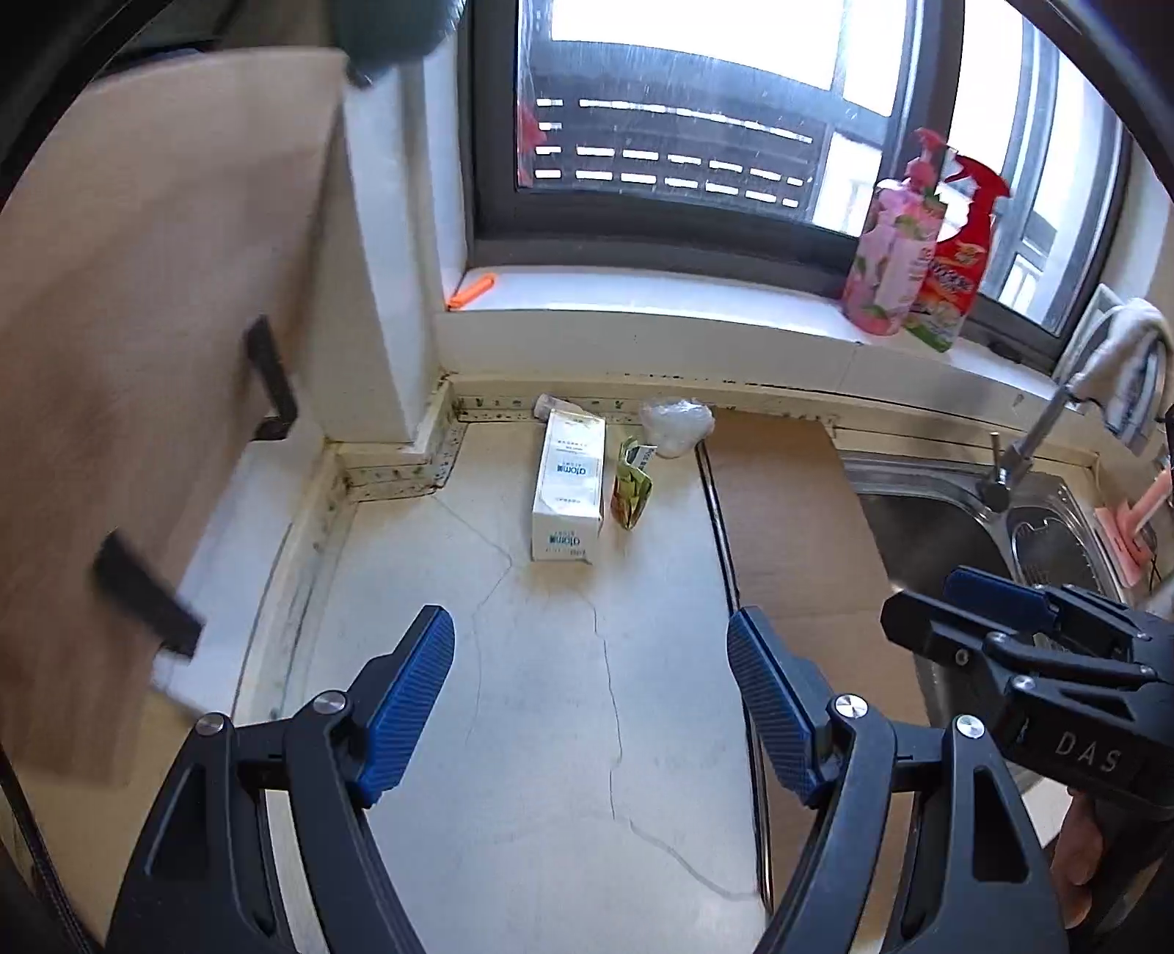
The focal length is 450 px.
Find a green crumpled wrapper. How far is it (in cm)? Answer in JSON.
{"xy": [633, 485], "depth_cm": 34.9}
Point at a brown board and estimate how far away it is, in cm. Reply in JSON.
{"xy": [793, 529], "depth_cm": 37.6}
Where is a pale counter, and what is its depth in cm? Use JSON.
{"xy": [529, 698], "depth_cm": 28.7}
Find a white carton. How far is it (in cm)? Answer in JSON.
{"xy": [569, 489], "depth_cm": 35.1}
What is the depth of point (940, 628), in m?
0.10
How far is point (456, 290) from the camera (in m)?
0.42
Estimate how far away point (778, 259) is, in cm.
46.7
